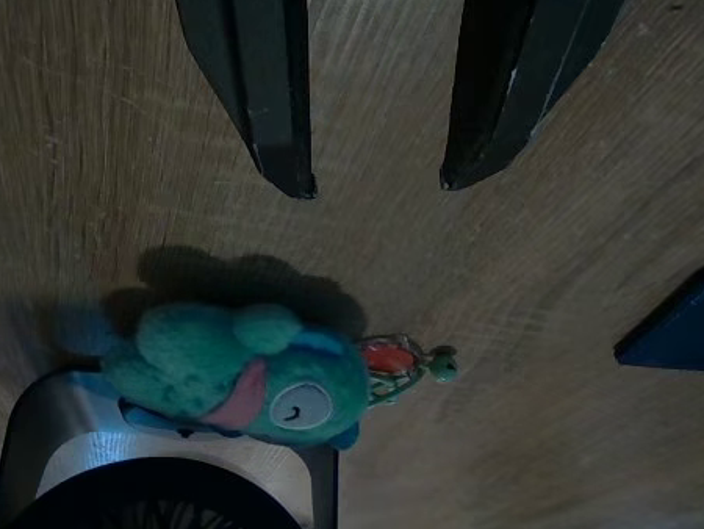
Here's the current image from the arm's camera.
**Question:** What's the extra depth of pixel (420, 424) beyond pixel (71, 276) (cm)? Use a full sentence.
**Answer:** Pixel (420, 424) is more remote from the camera than pixel (71, 276) by 13.5 cm.

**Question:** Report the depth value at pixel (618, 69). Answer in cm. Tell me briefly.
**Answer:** The depth of pixel (618, 69) is 16.3 cm.

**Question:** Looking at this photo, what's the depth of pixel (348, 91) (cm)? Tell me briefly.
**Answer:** Pixel (348, 91) sits 16.7 cm from the camera.

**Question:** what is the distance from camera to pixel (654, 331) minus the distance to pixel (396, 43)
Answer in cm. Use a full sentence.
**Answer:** The distance from the camera to pixel (654, 331) minus the distance to pixel (396, 43) comes out to 11.4 cm.

